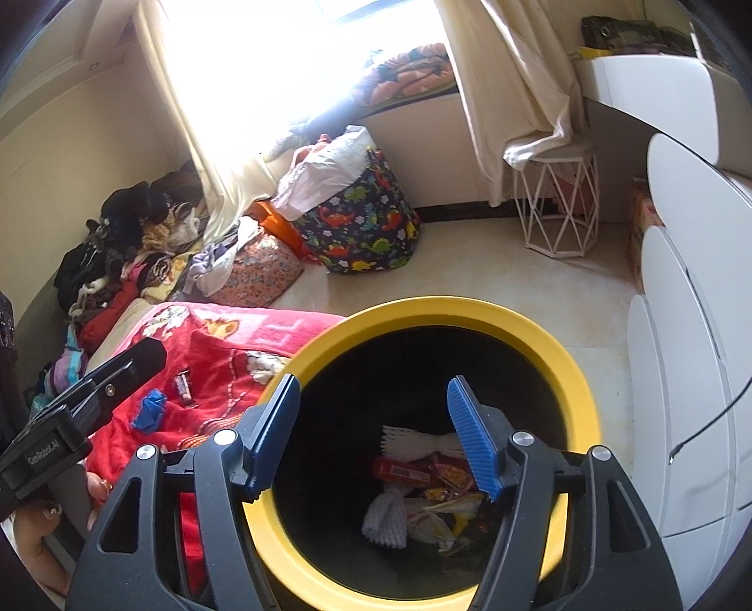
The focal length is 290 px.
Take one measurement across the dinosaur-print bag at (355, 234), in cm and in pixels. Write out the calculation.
Physical size ~ 50.4 cm
Endpoints: (324, 265), (402, 191)
Size in pixels = sqrt((402 - 324)**2 + (265 - 191)**2) = 108 px
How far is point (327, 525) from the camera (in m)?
0.221
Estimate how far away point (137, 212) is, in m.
1.246
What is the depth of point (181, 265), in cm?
149.6
